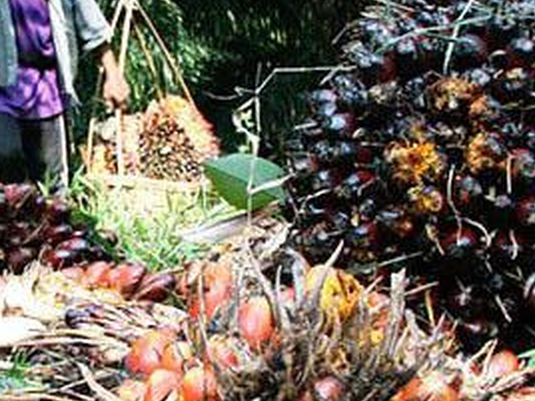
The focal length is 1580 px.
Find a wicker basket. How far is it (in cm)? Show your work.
Location: (144, 192)
Edge pixels: (88, 180), (198, 196)
Apparent size = sqrt((198 - 88)^2 + (196 - 180)^2) = 111 px
Physical size ≈ 33.8 cm
Distance from the camera = focal length * physical size / apparent size = 1580 * 33.8 / 111 = 481.1 cm
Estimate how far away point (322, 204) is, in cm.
268.9
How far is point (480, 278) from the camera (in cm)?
257.5
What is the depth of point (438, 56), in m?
2.64
